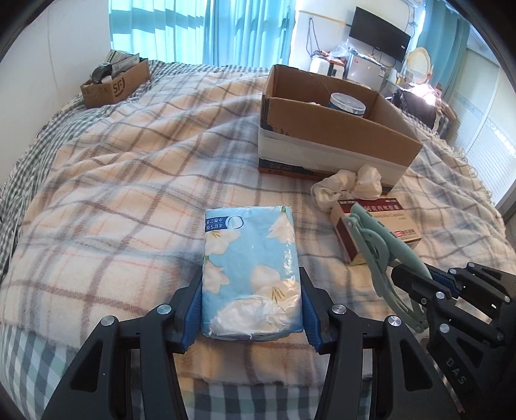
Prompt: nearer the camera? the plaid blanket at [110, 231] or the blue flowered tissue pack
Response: the blue flowered tissue pack

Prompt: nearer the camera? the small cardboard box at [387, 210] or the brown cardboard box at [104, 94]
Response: the small cardboard box

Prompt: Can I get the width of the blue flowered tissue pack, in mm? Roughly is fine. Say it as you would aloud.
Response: fifty millimetres

